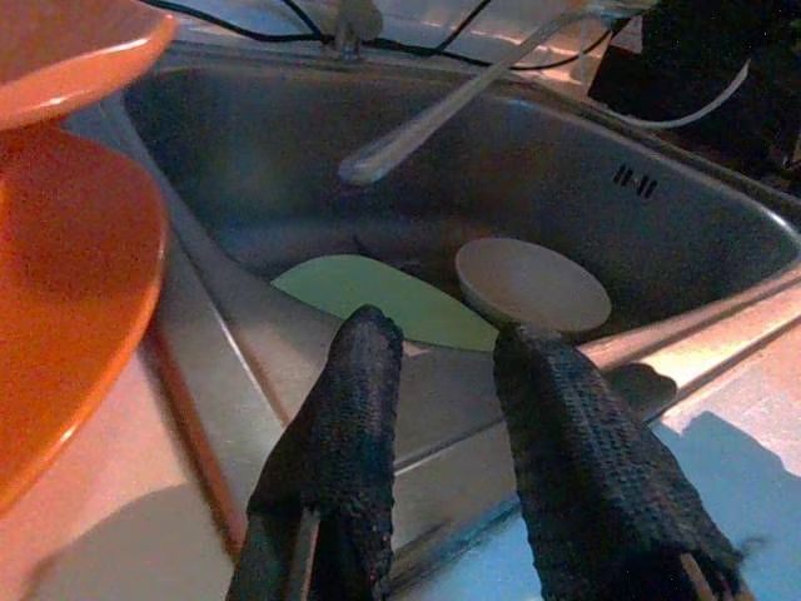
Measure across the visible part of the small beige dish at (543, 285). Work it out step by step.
Actual span ≈ 16.3 cm
Opposite edges: (457, 272), (607, 296)
Span in pixels = √((607 - 457)² + (296 - 272)²) = 152 px
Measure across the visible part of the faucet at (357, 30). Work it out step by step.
Actual span ≈ 4.3 cm
Opposite edges: (336, 30), (381, 30)
Span in pixels = 381 - 336 = 45 px
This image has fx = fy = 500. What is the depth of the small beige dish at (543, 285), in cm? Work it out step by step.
Depth = focal length × actual span / span in pixels = 500 × 16.3 / 152 = 53.6 cm
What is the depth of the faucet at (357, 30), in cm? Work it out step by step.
Depth = focal length × actual span / span in pixels = 500 × 4.3 / 45 = 47.8 cm
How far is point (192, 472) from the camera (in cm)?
11.6
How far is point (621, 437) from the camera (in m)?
0.066
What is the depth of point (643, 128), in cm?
54.6
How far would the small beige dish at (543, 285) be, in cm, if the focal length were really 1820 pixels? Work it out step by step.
Depth = focal length × actual span / span in pixels = 1820 × 16.3 / 152 = 195.2 cm
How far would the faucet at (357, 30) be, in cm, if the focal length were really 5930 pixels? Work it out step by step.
Depth = focal length × actual span / span in pixels = 5930 × 4.3 / 45 = 566.6 cm
